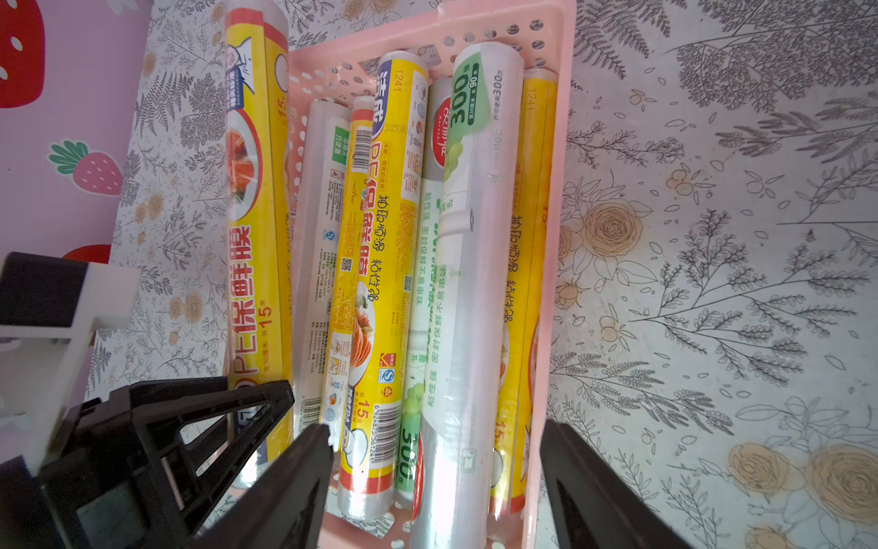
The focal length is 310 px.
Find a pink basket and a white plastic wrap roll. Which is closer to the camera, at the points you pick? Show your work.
Pink basket: pixel (330, 67), depth ~ 26.5 cm
White plastic wrap roll: pixel (452, 483), depth ~ 18.3 cm
Compare the depths: 18.3 < 26.5
Closer: white plastic wrap roll
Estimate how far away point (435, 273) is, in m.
0.206
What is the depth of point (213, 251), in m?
0.414
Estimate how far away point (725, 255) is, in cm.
20.4
